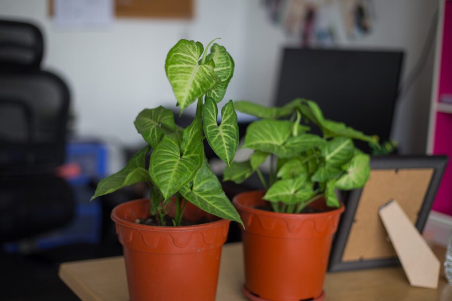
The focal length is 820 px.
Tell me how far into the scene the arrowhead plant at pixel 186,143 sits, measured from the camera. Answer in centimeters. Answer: around 100.8 centimeters
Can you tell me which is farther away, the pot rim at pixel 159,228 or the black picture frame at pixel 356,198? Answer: the black picture frame
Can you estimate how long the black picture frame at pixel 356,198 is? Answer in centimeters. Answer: around 24.2 centimeters
